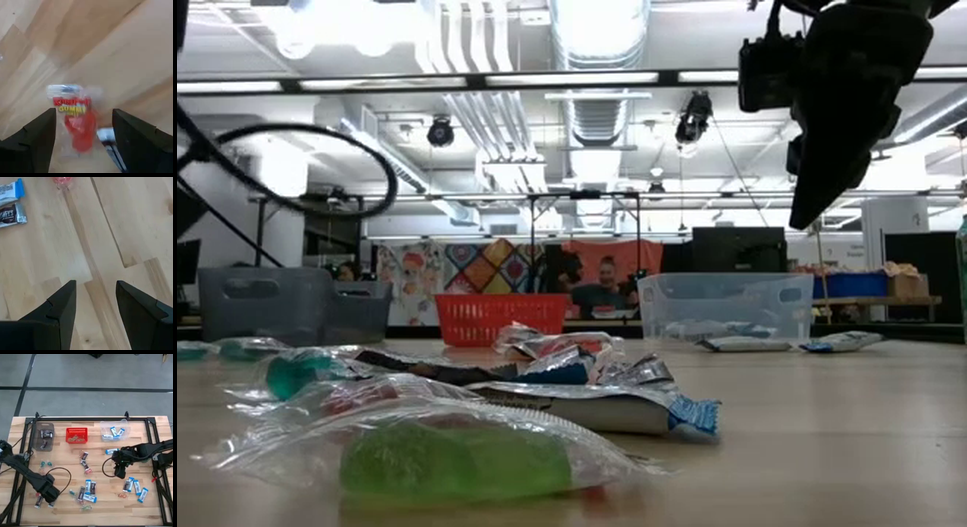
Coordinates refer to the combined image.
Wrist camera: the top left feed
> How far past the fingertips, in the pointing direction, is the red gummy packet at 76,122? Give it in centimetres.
0.7 cm
